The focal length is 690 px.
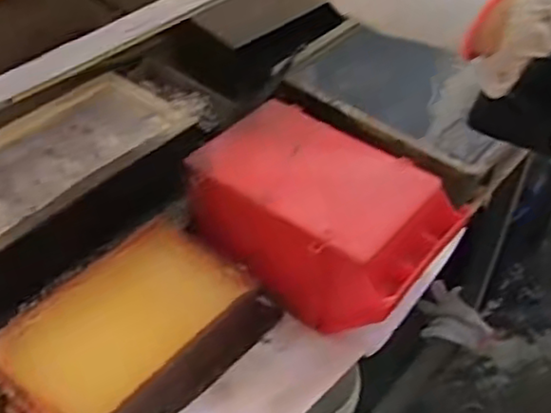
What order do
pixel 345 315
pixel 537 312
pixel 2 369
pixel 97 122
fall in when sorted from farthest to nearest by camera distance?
pixel 537 312 > pixel 97 122 > pixel 345 315 > pixel 2 369

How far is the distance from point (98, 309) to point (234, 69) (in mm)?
423

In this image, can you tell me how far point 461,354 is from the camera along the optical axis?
1.53 m

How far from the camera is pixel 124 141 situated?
717 mm

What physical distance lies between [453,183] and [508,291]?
1.14 meters

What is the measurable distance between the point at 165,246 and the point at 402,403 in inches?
38.03

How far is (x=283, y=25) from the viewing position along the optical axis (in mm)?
848

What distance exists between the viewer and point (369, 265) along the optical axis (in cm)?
56.9

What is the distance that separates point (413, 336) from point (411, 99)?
759 mm

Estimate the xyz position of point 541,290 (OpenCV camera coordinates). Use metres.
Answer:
(0.767, 0.241, 1.930)

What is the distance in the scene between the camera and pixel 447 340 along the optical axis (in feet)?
4.98

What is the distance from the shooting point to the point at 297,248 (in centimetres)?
60.6

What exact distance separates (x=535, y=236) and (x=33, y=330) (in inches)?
64.81

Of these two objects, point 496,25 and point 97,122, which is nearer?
point 496,25

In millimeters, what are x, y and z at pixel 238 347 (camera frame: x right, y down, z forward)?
(-33, 129, 632)

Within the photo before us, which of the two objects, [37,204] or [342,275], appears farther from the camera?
[37,204]

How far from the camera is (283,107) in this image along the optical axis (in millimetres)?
717

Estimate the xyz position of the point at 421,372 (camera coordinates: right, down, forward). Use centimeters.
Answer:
(32.1, 36.5, 149.0)

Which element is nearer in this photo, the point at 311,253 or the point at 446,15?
the point at 446,15

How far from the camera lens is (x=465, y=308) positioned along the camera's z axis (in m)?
1.51

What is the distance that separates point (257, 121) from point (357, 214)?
0.530ft

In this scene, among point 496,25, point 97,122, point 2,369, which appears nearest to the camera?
point 496,25

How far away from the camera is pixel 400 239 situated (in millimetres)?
600
